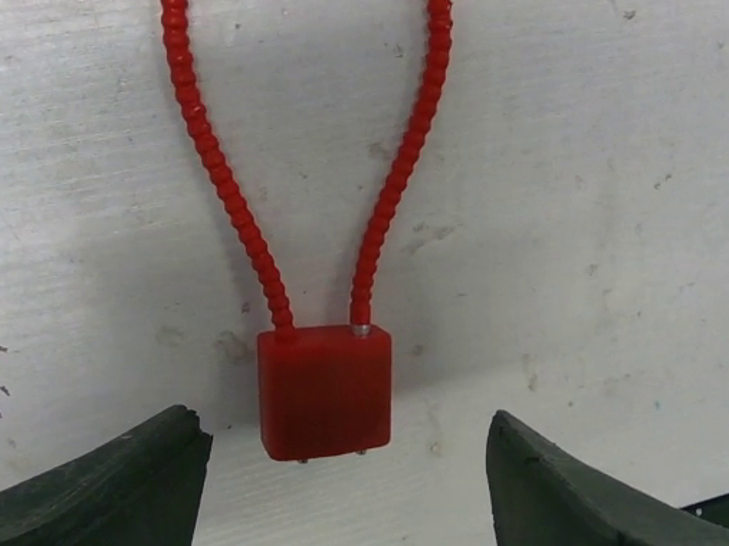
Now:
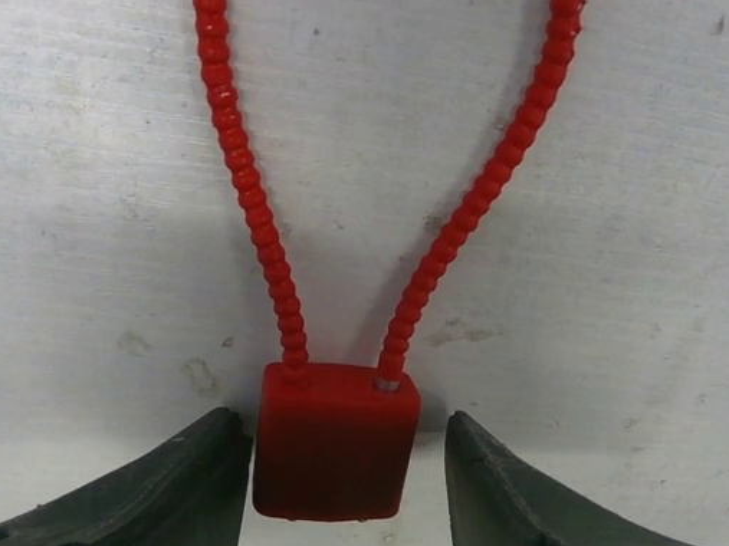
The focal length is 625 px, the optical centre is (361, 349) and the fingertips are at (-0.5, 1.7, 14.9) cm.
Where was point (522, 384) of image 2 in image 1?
[493, 264]
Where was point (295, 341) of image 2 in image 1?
[279, 303]
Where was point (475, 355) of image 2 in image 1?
[446, 251]
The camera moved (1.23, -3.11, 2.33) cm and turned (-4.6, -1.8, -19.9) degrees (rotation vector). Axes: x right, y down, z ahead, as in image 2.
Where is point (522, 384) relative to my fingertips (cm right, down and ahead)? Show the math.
Same point in image 1: (493, 264)
Lens distortion: small
Corrected for the turn = (493, 264) rotated by (4.6, 1.8, 19.9) degrees = (545, 267)
Disparity in y = 267 - 384 = -117 px
Pixels from centre = 267 - 349 = -82 px
Depth = (focal length * move down - pixels from centre * move ahead) / disparity = (625 * (-3.11) - (-82) * 2.33) / (-117) = (-1943.75 - (-191.06)) / (-117) = -1752.69 / (-117) = 15.0 cm
Right of the camera = (x - centre x) * depth / focal length = (522 - 361) * 15.0 / 625 = 3.9 cm
Down from the camera = (y - centre y) * depth / focal length = (384 - 349) * 15.0 / 625 = 0.8 cm
From the fingertips = (right, down, depth) - fingertips = (3.9, 0.8, 15.0) - (-0.5, 1.7, 14.9) = (4.4, -0.9, 0.1) cm
Between the fingers? maybe
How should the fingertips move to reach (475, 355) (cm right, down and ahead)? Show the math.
Same point in image 1: (446, 251)
Lens distortion: small
Corrected for the turn = (446, 251) rotated by (4.6, 1.8, 19.9) degrees = (505, 238)
Disparity in y = 238 - 355 = -117 px
Pixels from centre = 238 - 349 = -111 px
Depth = (focal length * move down - pixels from centre * move ahead) / disparity = (625 * (-3.11) - (-111) * 2.33) / (-117) = (-1943.75 - (-258.63)) / (-117) = -1685.12 / (-117) = 14.4 cm
Right of the camera = (x - centre x) * depth / focal length = (475 - 361) * 14.4 / 625 = 2.6 cm
Down from the camera = (y - centre y) * depth / focal length = (355 - 349) * 14.4 / 625 = 0.1 cm
From the fingertips = (right, down, depth) - fingertips = (2.6, 0.1, 14.4) - (-0.5, 1.7, 14.9) = (3.1, -1.6, -0.5) cm
Between the fingers? maybe
